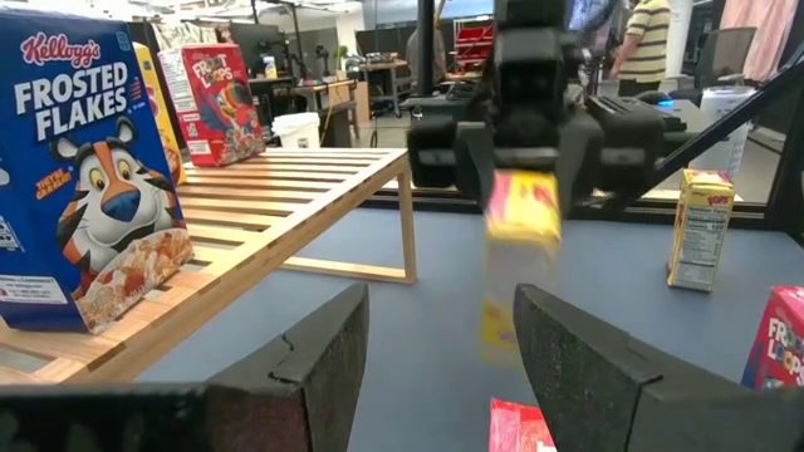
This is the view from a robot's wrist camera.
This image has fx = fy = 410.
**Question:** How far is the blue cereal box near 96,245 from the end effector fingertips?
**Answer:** approximately 5.8 inches

